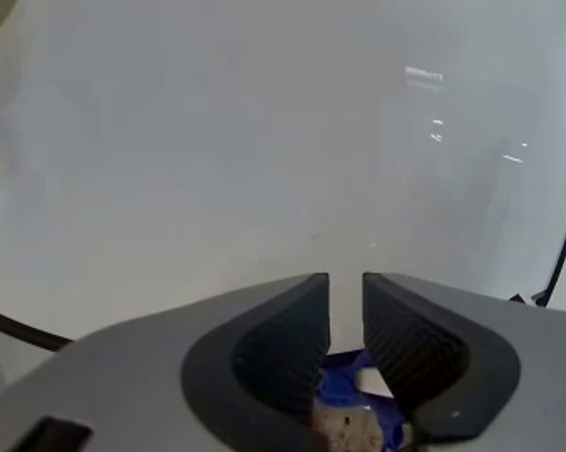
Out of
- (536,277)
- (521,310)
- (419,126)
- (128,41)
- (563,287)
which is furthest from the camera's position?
(563,287)

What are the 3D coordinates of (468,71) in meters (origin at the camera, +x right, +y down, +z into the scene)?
(0.197, -0.161, 0.188)

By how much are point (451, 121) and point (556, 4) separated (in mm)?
475

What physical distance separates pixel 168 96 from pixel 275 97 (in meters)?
0.07

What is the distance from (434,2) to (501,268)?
17.23 inches

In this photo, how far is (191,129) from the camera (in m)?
0.16

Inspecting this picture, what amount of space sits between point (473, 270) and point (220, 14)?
0.42 metres

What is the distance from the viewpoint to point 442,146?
0.21m

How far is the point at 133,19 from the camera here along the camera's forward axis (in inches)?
4.78

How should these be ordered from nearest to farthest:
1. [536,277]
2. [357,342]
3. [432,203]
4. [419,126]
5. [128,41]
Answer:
[128,41] → [419,126] → [432,203] → [357,342] → [536,277]

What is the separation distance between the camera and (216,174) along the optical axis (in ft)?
0.57

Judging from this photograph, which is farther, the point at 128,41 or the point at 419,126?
the point at 419,126

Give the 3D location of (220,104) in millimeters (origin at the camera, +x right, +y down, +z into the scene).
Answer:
(-45, -77, 156)

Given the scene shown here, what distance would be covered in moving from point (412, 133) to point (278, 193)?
0.14m

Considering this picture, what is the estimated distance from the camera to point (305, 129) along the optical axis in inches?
6.91

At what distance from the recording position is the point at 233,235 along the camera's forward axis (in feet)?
0.64

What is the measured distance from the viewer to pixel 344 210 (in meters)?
0.21

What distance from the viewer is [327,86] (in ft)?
0.54

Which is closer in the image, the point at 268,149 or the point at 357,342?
the point at 268,149

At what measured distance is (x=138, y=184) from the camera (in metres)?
0.17

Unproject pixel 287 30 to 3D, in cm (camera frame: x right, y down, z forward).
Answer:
(-0.4, -13.3, 14.3)

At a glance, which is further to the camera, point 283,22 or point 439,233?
point 439,233

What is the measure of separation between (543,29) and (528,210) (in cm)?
34.4
